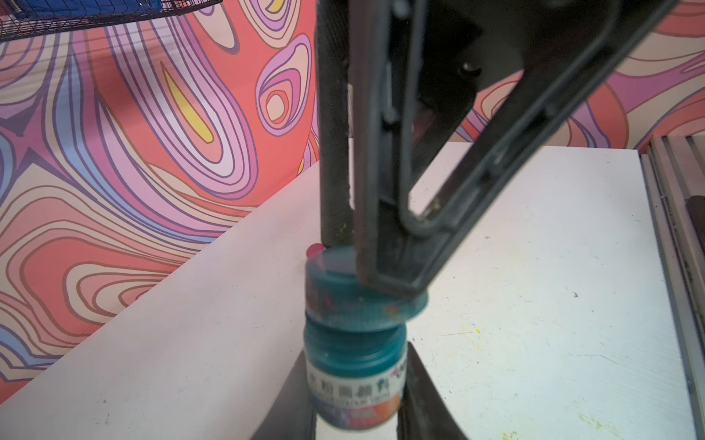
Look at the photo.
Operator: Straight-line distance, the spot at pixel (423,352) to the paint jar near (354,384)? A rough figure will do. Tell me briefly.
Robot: The distance is about 25 centimetres.
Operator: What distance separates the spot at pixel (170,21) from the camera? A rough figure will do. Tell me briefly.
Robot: Roughly 46 centimetres from the viewpoint.
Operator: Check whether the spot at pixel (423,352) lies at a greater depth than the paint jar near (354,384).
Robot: Yep.
